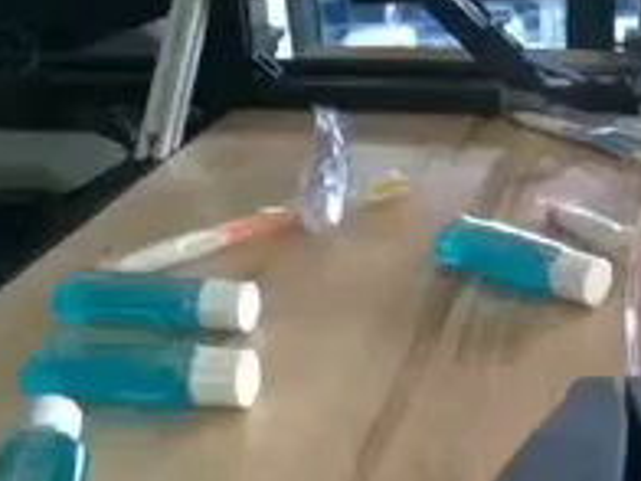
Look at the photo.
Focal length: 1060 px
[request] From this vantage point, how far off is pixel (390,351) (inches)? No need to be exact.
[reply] Roughly 18 in
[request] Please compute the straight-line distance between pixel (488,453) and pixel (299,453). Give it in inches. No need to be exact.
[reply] Roughly 3 in
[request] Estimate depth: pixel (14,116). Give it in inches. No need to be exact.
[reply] Roughly 34 in
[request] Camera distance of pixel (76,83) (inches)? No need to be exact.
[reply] Roughly 33 in
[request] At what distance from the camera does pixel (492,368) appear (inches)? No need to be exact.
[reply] Roughly 17 in
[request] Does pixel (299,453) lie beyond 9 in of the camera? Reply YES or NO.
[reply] YES
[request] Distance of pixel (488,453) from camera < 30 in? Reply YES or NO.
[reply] YES
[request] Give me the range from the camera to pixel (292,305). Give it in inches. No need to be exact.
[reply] Roughly 20 in
